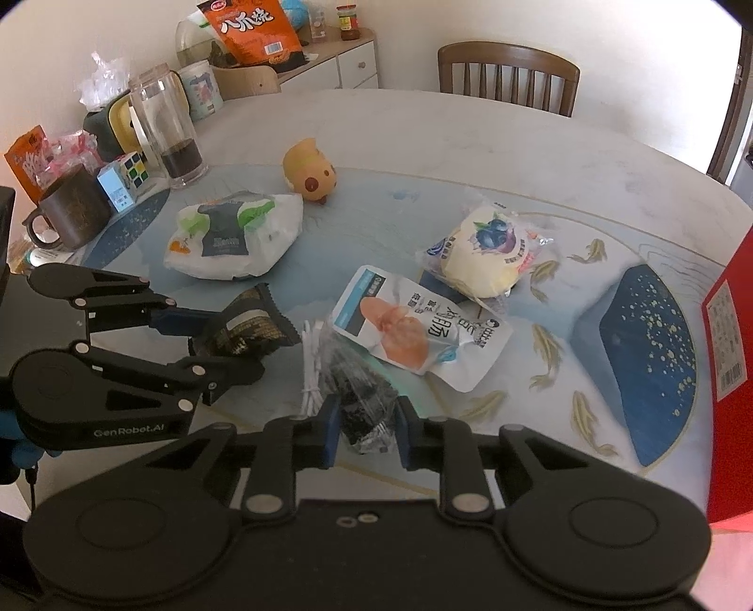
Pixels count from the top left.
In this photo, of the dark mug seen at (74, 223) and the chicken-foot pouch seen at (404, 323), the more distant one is the dark mug.
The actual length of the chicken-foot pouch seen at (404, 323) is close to 104 mm.
